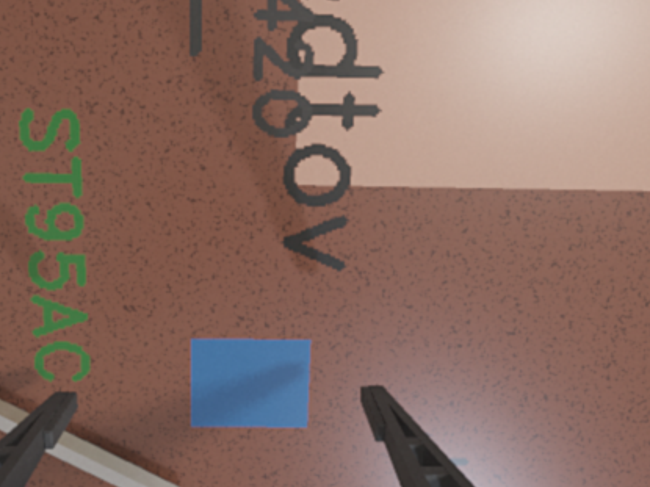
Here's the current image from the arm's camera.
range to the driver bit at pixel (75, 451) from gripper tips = 2.4 inches.
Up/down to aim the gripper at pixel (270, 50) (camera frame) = Up.
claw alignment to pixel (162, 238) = 0.7 inches left, then 1.5 inches up.
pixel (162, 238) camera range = 7.1 inches.
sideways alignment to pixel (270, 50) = 0.6 inches right.
